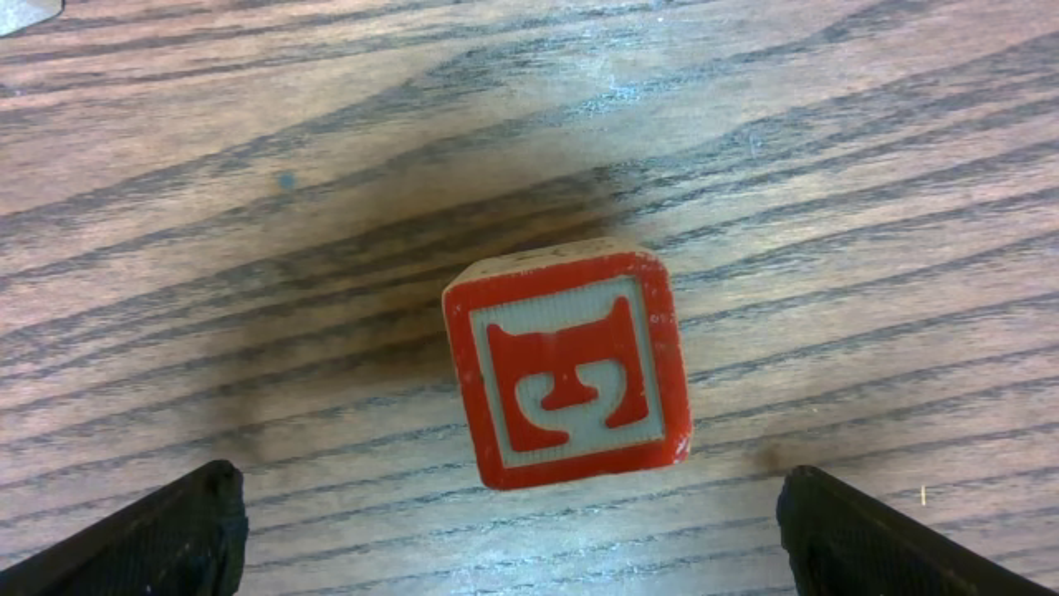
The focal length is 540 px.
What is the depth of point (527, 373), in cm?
7.2
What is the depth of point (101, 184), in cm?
10.0
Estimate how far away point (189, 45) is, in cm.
9.6
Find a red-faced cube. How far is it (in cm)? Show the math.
Position in the image: (560, 317)
Endpoints: (461, 381), (679, 344)
Apparent size = sqrt((679 - 461)^2 + (381 - 344)^2) = 221 px
Real size: about 2.9 cm
Distance from the camera = focal length * real size / apparent size = 540 * 2.9 / 221 = 7.1 cm
